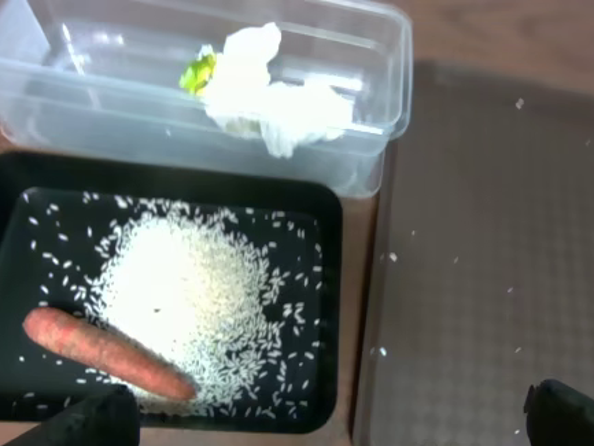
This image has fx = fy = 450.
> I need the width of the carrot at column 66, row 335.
2.5 centimeters.
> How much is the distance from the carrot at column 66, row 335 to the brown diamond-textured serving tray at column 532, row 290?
36.8 centimeters.
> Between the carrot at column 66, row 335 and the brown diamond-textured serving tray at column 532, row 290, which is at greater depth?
The brown diamond-textured serving tray.
